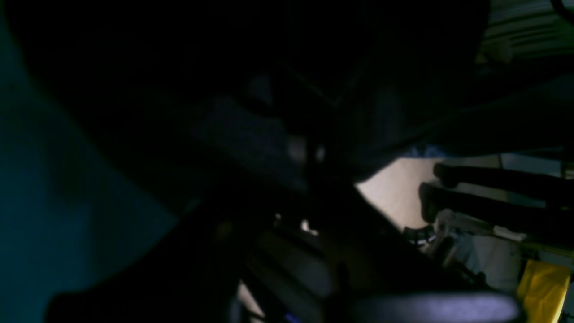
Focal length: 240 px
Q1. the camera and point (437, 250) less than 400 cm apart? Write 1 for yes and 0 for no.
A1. 1

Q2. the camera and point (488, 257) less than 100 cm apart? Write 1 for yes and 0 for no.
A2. 0

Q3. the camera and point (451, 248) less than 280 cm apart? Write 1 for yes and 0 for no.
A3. 1

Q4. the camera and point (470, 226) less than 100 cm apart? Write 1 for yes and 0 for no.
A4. 0

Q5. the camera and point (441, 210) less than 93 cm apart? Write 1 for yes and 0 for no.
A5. 0

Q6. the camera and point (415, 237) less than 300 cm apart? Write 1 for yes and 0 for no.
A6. 1

